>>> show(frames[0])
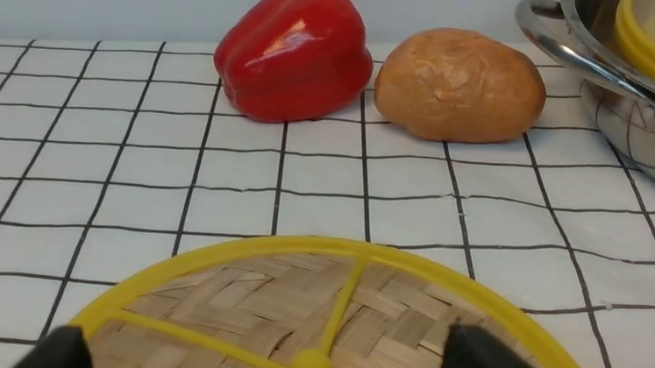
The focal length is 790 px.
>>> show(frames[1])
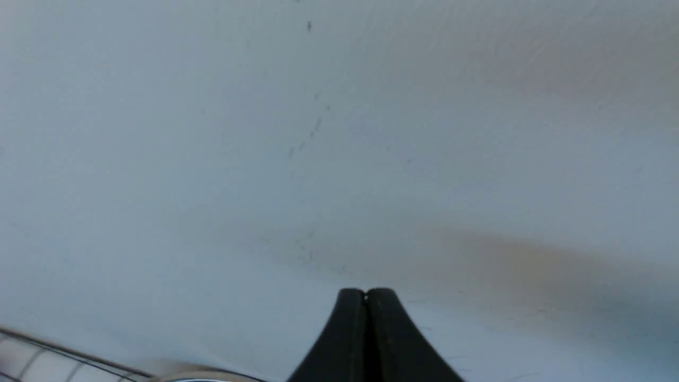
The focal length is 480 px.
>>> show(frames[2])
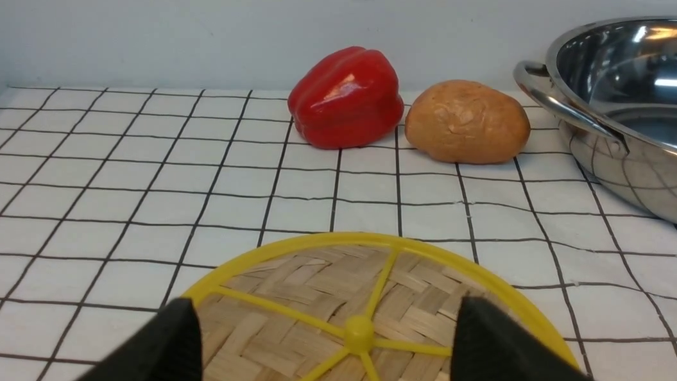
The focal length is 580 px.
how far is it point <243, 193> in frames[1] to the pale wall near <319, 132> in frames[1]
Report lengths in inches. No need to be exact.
About 2 in.
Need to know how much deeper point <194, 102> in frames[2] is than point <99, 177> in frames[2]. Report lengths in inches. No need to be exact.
About 4 in.
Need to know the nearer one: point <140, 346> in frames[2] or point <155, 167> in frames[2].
Point <140, 346> in frames[2].
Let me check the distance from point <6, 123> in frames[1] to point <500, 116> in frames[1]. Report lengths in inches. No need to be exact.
About 8 in.
